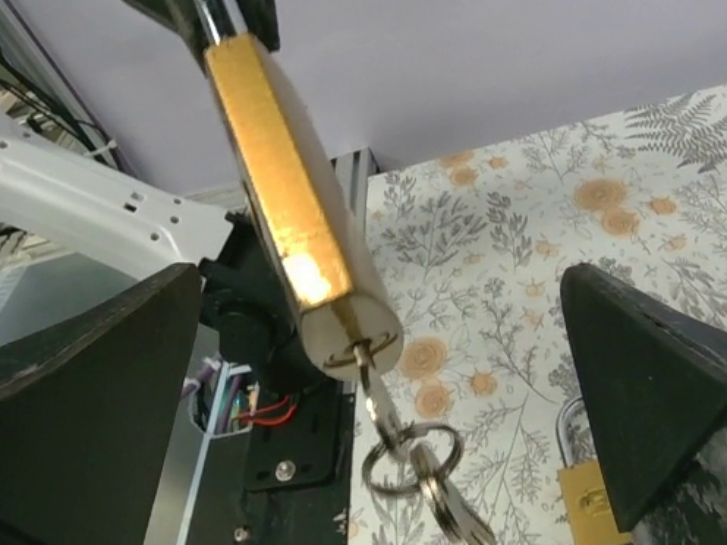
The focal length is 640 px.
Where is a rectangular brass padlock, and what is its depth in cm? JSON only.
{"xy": [311, 236], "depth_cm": 9.3}
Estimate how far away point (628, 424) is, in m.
0.11
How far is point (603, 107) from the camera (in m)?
0.71
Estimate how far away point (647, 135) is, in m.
0.61
